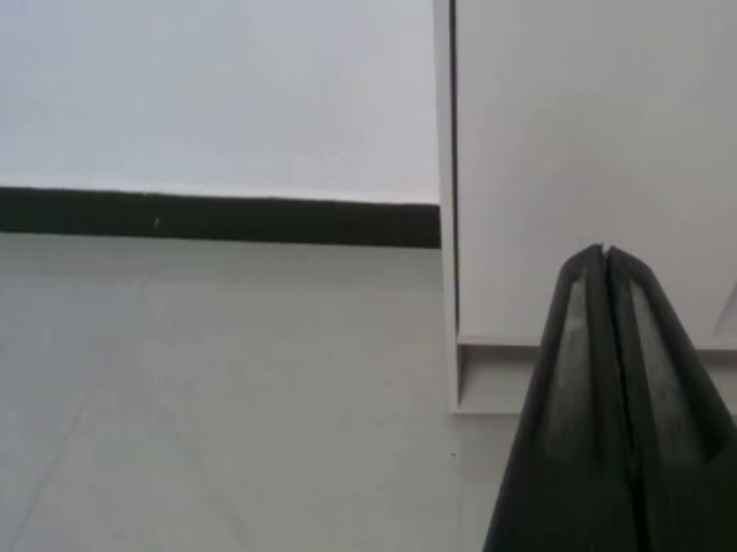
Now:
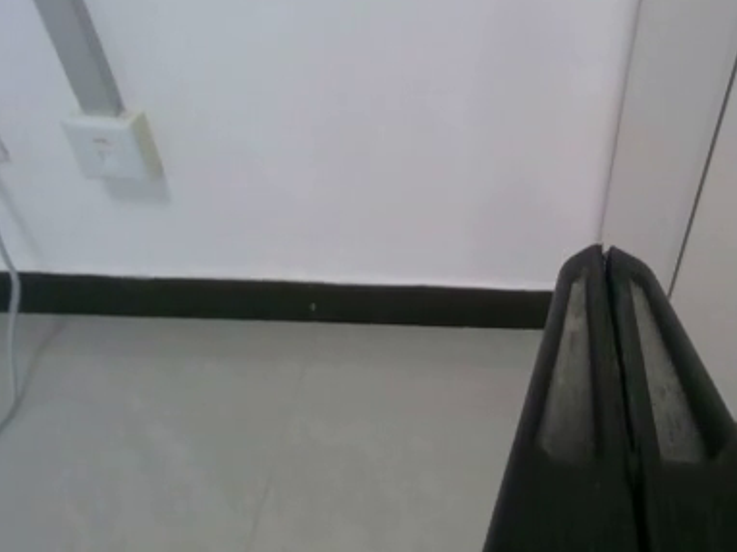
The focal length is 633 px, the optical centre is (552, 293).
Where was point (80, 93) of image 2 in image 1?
out of view
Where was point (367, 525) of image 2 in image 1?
[173, 449]
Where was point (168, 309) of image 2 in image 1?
out of view
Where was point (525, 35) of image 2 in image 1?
out of view
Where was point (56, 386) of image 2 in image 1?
out of view
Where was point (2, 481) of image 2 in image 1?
out of view
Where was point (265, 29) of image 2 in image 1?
out of view
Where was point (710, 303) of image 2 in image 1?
[489, 202]
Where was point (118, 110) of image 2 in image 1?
out of view
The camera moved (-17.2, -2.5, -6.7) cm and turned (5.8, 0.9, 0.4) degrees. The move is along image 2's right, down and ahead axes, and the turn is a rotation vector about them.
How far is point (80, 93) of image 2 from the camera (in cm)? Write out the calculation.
Same point in image 1: out of view, so can't triangulate
Estimated depth ≈ 57.3 cm
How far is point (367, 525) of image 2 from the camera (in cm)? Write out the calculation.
Same point in image 1: (173, 449)
Lens distortion: small
Corrected for the turn = (173, 449) rotated by (-5.8, -0.9, -0.4) degrees = (149, 524)
Shift in x = 149 - 367 = -218 px
Pixels from centre = 149 - 552 = -403 px
Depth = (focal length * move right - pixels from centre * move ahead) / shift = (633 * (-17.2) - (-403) * (-6.7)) / (-218) = (-10887.6 - 2700.1) / (-218) = -13587.7 / (-218) = 62.3 cm
